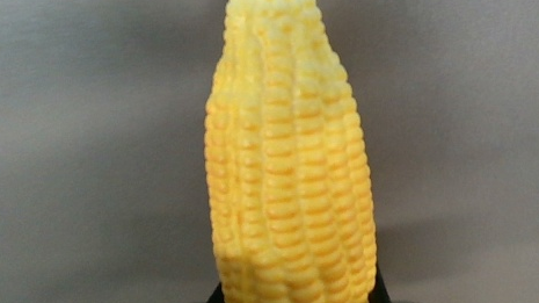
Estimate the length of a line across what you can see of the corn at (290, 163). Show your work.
Physical span ≈ 4.2 cm
Edge pixels: (206, 171), (366, 157)
Apparent span = √((366 - 206)² + (171 - 157)²) = 161 px
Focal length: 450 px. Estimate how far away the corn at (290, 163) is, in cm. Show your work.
Depth = focal length × physical span / apparent span = 450 × 4.2 / 161 = 11.7 cm
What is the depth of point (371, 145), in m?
0.15
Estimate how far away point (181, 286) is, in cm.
16.9
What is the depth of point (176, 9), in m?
0.14
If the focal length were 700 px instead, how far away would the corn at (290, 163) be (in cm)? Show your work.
Depth = focal length × physical span / apparent span = 700 × 4.2 / 161 = 18.3 cm
